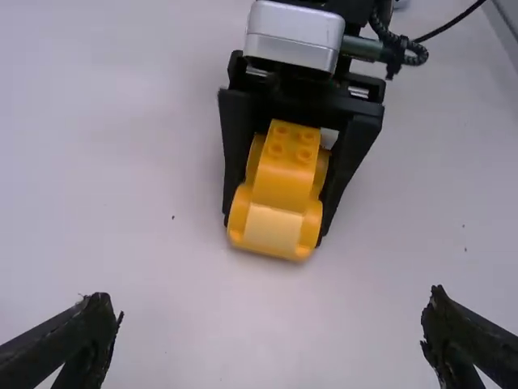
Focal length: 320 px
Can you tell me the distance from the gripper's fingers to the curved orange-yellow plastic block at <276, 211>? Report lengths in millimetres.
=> 96
